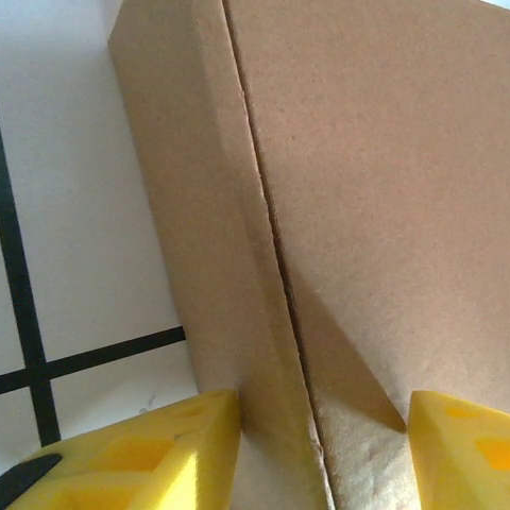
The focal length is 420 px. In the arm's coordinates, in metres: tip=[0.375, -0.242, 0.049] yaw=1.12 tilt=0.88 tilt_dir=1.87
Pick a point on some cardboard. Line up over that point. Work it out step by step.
Cardboard: at (359, 164)
Spot straight below the gripper: (323, 410)
Offset right in the image ≈ 0.002 m
Offset up in the image ≈ 0.055 m
Image right, in the arm's axes = (cos(yaw), sin(yaw)) = (cos(1.12), sin(1.12)) = (0.436, 0.900)
Image up, in the arm's axes = (-sin(yaw), cos(yaw)) = (-0.900, 0.436)
Move = offset right × image right + offset up × image up = 0.002 × (0.436, 0.900) + 0.055 × (-0.900, 0.436) = (-0.049, 0.026) m
New position = tip + move = (0.375, -0.242) + (-0.049, 0.026) = (0.326, -0.216) m
Length of the move = √((-0.049)² + 0.026²) = 0.055 m
Already lined up (within 0.02 m)? 0.055 ≥ 0.02, so no
